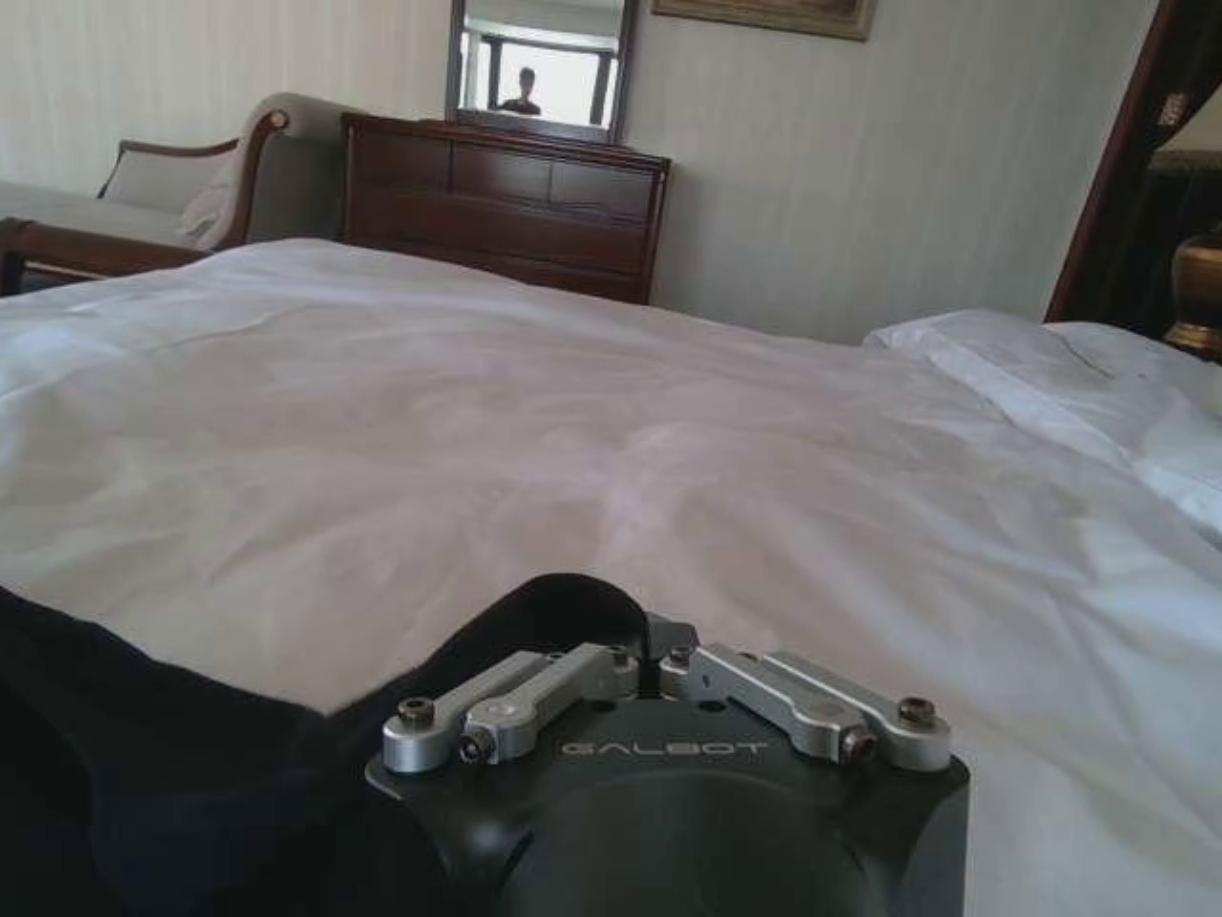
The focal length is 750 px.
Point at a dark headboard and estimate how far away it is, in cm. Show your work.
Position in the image: (545, 211)
Edge pixels: (348, 180), (657, 229)
Size in the image = sqrt((657 - 348)^2 + (229 - 180)^2) = 313 px
Real size: about 112.3 cm
Distance from the camera = focal length * real size / size in the image = 750 * 112.3 / 313 = 269.1 cm
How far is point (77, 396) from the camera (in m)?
0.492
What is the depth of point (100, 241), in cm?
132.2
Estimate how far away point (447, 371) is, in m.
0.674
